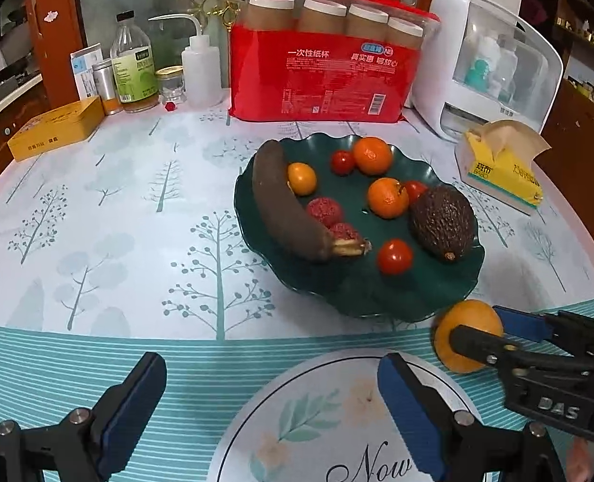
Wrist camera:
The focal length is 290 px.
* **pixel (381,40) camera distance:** 33 centimeters
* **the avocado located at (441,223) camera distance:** 22 centimeters
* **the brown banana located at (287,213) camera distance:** 22 centimeters
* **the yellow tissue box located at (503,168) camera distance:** 32 centimeters
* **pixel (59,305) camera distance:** 18 centimeters
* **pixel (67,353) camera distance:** 16 centimeters
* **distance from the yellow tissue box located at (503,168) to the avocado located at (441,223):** 22 centimeters
